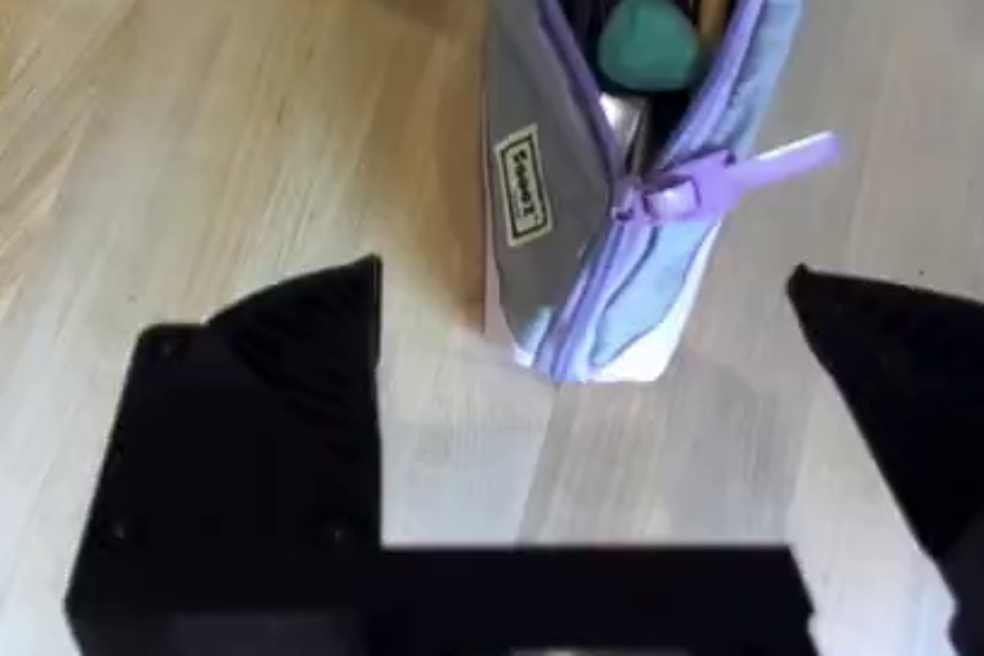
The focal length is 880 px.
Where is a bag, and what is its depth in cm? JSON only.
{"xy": [604, 220], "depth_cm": 28.0}
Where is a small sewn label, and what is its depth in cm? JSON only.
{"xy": [529, 223], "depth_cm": 31.3}
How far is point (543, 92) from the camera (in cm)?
30.2
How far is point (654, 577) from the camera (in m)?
0.09
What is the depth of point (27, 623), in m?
0.34
